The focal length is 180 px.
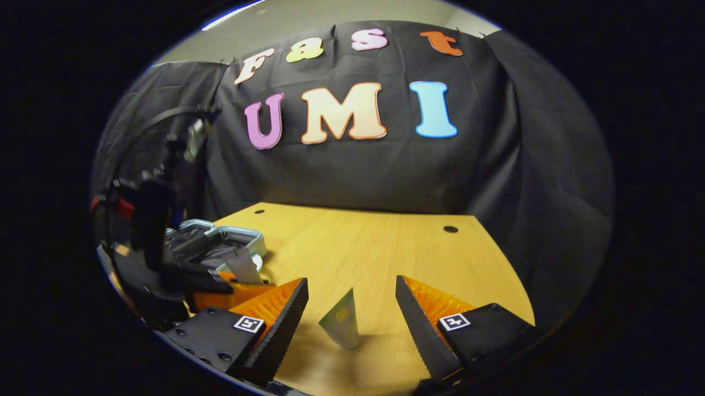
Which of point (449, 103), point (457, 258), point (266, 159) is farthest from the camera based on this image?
point (266, 159)

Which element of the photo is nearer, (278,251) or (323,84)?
(278,251)

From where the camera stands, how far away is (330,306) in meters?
0.292

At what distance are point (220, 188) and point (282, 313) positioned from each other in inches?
47.60

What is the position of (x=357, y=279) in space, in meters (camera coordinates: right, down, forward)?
(0.013, 0.200, 0.371)

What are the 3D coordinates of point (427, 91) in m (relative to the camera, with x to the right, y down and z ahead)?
(0.323, -0.545, 0.568)

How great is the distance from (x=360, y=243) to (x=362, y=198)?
297mm

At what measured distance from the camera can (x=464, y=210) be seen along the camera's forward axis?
2.250ft

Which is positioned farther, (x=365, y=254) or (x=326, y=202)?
(x=326, y=202)

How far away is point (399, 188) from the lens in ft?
2.349

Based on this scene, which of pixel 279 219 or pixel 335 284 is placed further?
pixel 279 219

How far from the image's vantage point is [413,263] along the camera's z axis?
410 millimetres

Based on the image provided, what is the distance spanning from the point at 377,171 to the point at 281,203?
1.731 feet

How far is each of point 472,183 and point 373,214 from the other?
1.568 feet

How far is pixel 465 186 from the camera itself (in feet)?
2.139

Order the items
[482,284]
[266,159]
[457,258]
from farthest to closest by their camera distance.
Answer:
[266,159] > [457,258] > [482,284]

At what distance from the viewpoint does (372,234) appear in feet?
1.865

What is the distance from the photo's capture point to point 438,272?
362 millimetres

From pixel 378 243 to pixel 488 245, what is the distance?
14.69 inches

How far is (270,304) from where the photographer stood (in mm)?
95

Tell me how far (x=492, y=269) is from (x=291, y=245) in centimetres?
59.6

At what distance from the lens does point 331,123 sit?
2.256ft

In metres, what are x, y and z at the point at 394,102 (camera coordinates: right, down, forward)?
(0.175, -0.476, 0.615)
